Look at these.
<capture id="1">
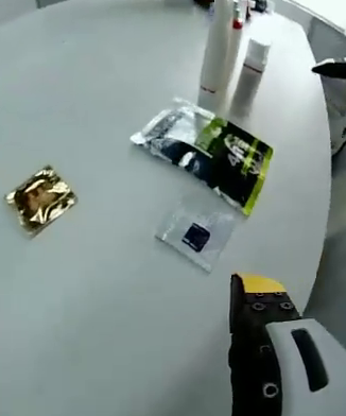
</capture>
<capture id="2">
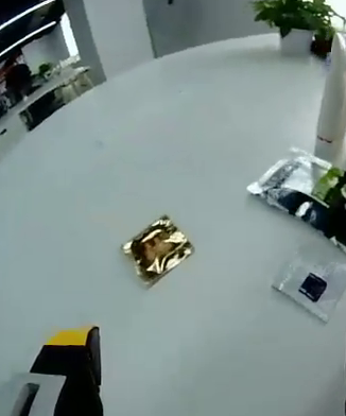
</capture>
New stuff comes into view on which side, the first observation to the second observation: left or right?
left

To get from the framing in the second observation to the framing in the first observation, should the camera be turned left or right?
right

